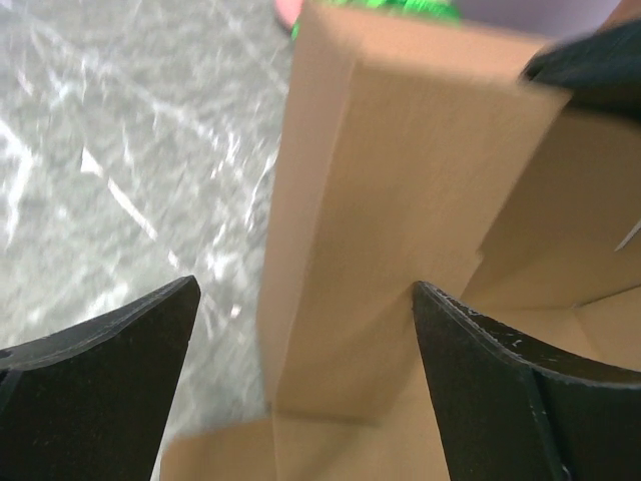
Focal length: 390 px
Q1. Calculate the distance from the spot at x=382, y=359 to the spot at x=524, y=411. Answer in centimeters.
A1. I'd say 11.2 cm.

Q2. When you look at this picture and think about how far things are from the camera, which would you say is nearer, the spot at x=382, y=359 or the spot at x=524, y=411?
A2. The spot at x=524, y=411, by the look of it.

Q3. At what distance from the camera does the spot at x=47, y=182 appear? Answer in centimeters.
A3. Roughly 27.2 cm.

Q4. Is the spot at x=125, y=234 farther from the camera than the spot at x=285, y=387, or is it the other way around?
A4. The spot at x=125, y=234 is deeper.

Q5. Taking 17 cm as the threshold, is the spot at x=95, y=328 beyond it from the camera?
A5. No.

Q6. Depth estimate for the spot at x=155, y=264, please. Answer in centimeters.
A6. It's 25.6 cm away.

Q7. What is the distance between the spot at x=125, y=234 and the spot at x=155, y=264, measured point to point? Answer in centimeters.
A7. They're about 3.1 cm apart.

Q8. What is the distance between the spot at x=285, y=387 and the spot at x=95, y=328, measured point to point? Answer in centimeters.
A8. Somewhere around 11.0 cm.

